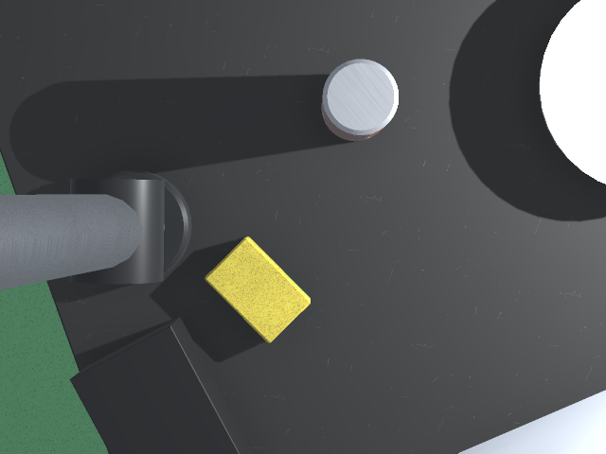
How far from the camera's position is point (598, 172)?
3.380 ft

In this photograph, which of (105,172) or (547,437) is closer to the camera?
(547,437)

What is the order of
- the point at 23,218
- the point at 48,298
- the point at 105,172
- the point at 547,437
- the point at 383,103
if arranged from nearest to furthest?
the point at 23,218 < the point at 383,103 < the point at 547,437 < the point at 105,172 < the point at 48,298

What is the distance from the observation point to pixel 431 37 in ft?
3.49

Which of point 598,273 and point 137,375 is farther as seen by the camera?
point 598,273

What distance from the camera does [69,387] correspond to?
177.4cm

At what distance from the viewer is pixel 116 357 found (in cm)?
100.2

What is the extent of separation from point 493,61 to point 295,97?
19.5 cm

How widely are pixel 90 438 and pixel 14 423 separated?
0.12 meters

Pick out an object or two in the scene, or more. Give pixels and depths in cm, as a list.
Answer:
- sponge (258, 288): 104.5 cm

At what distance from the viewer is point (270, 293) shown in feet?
3.43

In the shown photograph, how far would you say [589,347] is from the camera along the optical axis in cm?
107.2

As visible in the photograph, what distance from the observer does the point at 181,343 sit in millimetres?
1006

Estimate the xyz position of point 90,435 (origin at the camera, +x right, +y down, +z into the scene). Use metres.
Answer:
(-0.345, 0.339, 1.777)

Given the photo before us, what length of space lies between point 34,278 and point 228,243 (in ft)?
1.15

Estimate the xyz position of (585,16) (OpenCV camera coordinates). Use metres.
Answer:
(0.266, -0.199, 1.032)

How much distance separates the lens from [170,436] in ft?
3.29

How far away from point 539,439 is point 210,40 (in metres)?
0.49
